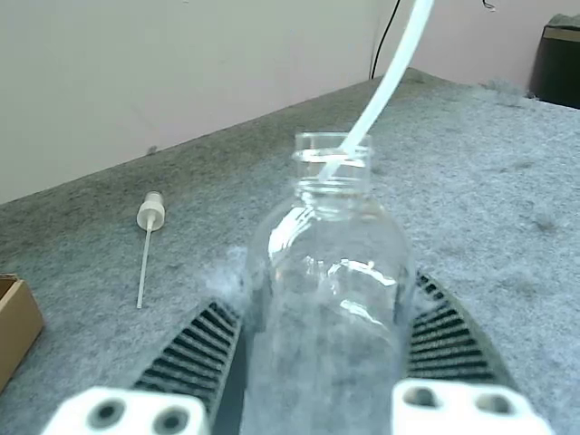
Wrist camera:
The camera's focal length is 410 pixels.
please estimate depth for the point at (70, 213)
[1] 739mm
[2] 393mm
2
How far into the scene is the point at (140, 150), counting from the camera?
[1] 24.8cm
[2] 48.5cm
2
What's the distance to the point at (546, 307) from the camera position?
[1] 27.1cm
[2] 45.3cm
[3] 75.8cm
1
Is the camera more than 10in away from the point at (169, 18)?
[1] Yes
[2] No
1
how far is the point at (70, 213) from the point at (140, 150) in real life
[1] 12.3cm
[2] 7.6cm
1
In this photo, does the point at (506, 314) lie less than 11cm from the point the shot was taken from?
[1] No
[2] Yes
1
